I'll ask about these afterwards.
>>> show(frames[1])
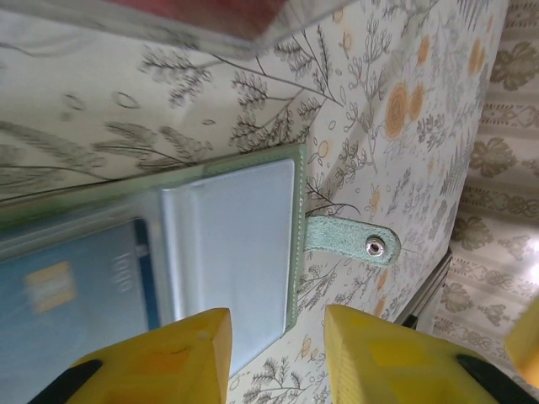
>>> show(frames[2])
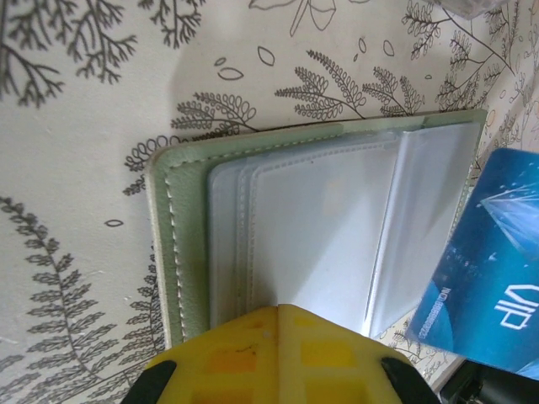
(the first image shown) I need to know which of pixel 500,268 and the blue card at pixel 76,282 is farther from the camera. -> Pixel 500,268 is deeper.
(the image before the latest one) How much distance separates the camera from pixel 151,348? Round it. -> I'd estimate 7 cm.
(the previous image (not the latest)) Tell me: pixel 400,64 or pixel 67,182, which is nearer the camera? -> Pixel 67,182 is nearer.
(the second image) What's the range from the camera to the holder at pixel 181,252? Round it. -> Approximately 7 cm.
